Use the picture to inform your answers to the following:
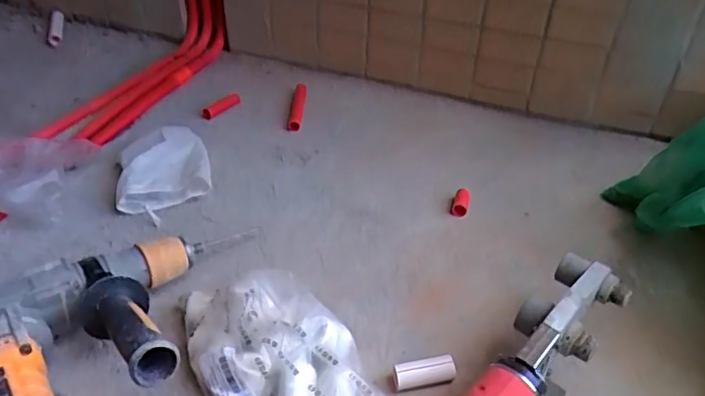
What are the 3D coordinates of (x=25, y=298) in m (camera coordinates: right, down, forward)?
(-0.316, 0.097, 0.557)

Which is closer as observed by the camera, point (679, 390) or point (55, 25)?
point (679, 390)

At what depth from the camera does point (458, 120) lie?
3.256 ft

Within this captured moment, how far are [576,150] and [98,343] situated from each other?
0.76 meters

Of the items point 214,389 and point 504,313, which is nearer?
point 214,389

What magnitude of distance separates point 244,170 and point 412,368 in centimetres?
40.5

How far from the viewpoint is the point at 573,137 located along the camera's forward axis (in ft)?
3.13

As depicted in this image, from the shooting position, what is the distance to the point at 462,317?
65.4cm

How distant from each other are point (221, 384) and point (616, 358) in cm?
40.5

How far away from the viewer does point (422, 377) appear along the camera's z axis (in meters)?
0.57

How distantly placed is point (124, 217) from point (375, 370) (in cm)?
38.9

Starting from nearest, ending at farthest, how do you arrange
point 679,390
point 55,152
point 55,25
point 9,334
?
point 9,334 < point 679,390 < point 55,152 < point 55,25

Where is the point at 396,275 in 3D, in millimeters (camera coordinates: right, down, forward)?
(53, 95, 705)

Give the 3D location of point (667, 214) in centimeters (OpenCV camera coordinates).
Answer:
(37.3, 2.0, 68.1)

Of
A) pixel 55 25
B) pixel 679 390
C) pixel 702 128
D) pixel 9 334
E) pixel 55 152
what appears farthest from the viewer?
pixel 55 25

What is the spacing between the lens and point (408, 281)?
0.70 meters

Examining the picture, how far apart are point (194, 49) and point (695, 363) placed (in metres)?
0.97

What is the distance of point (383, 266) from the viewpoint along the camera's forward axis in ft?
2.36

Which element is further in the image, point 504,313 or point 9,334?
point 504,313

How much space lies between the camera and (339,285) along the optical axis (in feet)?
2.26

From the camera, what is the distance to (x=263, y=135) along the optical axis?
0.91 meters

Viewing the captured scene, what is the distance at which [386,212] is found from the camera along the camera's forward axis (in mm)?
788

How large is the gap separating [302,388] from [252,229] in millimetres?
258
